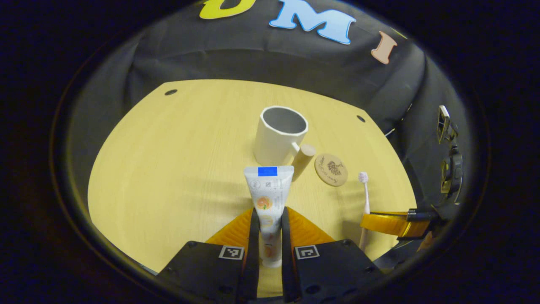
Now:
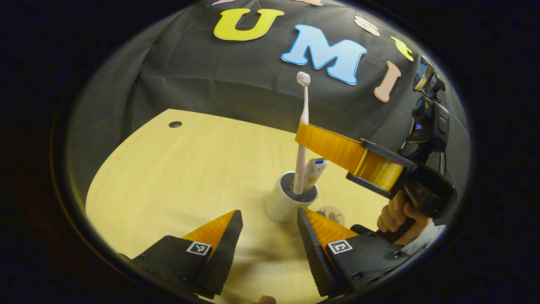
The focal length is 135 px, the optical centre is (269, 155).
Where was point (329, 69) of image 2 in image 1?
[320, 31]
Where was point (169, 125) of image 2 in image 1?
[166, 94]
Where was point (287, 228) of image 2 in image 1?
hidden
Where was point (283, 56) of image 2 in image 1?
[271, 23]
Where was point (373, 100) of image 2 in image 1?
[371, 60]
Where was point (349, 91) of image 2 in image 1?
[344, 50]
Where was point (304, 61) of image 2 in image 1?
[293, 25]
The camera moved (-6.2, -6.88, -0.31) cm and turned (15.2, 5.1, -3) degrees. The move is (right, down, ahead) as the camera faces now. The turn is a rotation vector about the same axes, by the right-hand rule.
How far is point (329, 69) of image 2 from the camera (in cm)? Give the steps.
Same point in image 1: (320, 31)
Lens distortion: too large to triangulate
Estimated depth ≈ 49.5 cm
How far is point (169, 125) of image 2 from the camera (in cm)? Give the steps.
Same point in image 1: (166, 94)
Lens distortion: too large to triangulate
Estimated depth ≈ 44.3 cm
